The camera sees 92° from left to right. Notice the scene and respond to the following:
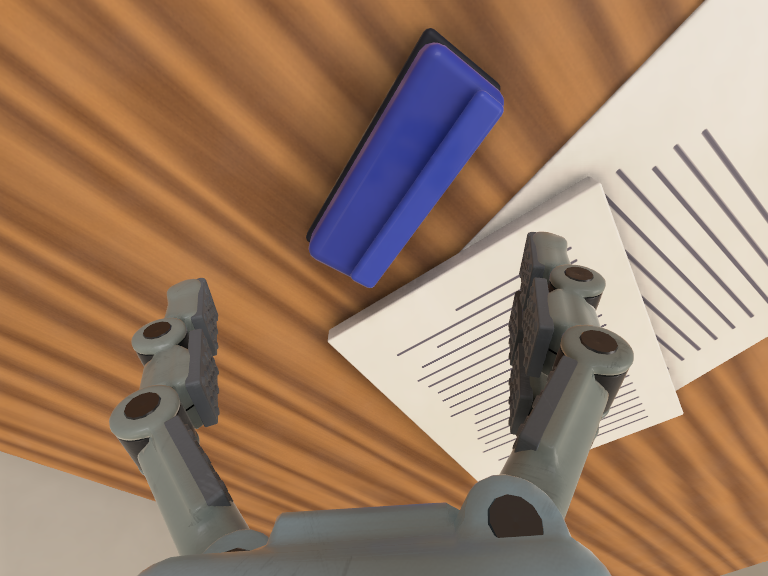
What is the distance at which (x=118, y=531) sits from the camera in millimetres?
789

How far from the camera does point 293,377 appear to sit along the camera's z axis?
0.356m

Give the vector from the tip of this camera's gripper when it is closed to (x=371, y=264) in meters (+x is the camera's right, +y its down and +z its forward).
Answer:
(-0.001, -0.015, 0.086)

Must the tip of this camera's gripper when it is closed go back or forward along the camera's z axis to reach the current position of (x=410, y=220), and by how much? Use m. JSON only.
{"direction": "forward", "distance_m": 0.071}

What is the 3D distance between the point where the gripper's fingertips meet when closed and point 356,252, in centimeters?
9.4

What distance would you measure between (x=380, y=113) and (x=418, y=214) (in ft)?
0.213

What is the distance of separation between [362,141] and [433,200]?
61 mm

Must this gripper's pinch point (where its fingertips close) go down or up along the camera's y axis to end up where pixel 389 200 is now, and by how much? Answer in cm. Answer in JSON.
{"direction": "up", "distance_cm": 5.2}

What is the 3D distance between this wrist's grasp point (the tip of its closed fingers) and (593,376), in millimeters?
86

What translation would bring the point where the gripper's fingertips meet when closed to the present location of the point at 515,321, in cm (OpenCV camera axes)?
(5.7, 1.2, -0.5)

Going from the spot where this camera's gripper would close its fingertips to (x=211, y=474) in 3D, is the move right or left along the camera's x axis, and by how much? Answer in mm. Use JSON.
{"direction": "left", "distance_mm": 28}

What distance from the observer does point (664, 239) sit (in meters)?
0.285

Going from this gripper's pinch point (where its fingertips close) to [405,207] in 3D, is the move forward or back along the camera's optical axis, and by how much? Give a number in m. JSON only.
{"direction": "forward", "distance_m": 0.066}

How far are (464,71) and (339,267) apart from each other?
0.130 metres

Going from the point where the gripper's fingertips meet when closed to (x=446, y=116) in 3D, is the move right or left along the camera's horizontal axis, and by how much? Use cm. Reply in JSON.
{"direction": "right", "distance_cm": 4.0}

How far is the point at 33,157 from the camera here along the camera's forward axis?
0.235m

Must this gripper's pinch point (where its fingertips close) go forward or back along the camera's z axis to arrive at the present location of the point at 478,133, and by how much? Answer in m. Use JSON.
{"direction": "forward", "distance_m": 0.046}

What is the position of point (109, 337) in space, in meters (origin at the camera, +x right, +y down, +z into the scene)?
(-0.236, 0.043, 0.318)

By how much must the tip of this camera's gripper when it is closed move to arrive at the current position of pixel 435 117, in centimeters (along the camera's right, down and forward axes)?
(3.4, -9.0, 4.8)

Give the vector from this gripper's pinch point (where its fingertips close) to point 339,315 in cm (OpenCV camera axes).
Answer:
(-3.1, 2.3, 17.1)
